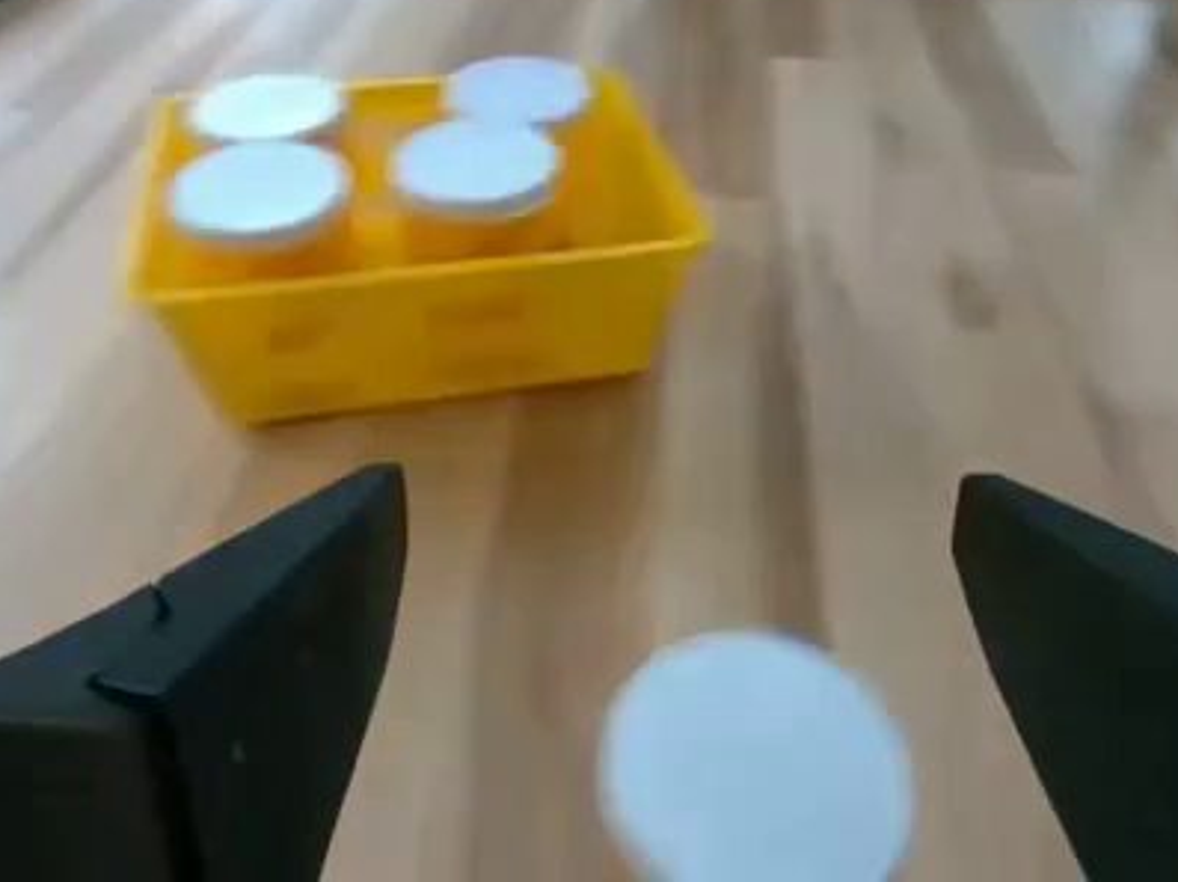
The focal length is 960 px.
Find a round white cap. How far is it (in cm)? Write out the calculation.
Location: (505, 90)
Edge pixels: (446, 90), (589, 90)
Size in the image = 589 - 446 = 143 px
Real size ≈ 4.5 cm
Distance from the camera = focal length · real size / size in the image = 960 · 4.5 / 143 = 30.2 cm
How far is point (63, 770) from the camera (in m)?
0.050
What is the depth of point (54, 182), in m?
0.384
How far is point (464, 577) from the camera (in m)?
0.250
